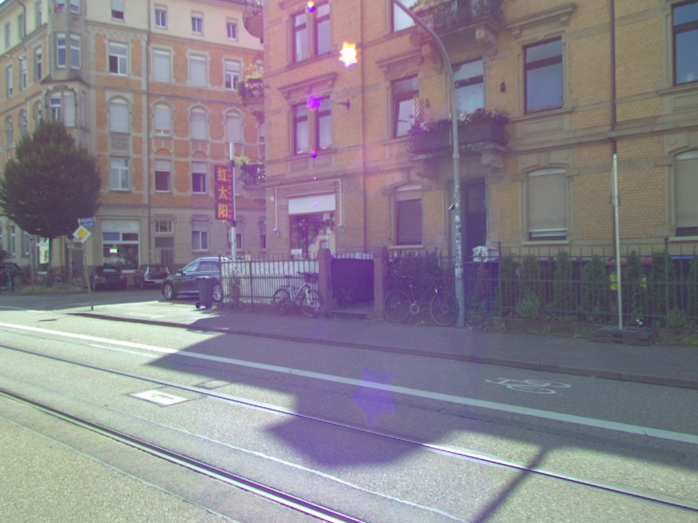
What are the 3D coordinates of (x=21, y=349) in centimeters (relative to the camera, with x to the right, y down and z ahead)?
(-579, 151, 957)

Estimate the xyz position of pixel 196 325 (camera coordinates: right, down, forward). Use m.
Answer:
(-3.53, 1.45, 12.78)

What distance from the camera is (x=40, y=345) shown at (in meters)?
9.88

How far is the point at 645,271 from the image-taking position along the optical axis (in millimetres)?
9961

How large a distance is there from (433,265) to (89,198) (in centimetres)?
2399

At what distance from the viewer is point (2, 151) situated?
40.6m

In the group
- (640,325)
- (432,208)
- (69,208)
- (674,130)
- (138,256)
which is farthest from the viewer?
(138,256)

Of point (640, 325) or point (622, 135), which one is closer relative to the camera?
point (640, 325)

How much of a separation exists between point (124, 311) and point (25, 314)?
3.45 m

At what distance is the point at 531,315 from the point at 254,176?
15.8 m

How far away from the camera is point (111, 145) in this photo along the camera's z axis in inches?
1423

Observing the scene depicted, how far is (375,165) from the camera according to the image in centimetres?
1993

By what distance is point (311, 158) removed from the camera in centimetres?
2160

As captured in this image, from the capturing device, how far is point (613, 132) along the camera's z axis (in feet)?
49.4

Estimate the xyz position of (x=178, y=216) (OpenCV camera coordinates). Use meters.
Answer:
(-11.92, -3.05, 38.32)

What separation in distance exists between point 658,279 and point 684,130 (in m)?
6.45

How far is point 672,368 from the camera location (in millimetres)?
7439

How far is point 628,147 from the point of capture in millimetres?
15043

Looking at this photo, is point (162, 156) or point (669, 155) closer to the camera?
point (669, 155)

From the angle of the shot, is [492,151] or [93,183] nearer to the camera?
[492,151]

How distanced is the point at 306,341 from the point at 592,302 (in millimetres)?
5232

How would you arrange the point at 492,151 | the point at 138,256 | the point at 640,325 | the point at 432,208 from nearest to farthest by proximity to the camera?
1. the point at 640,325
2. the point at 492,151
3. the point at 432,208
4. the point at 138,256

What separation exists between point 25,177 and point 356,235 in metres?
18.7
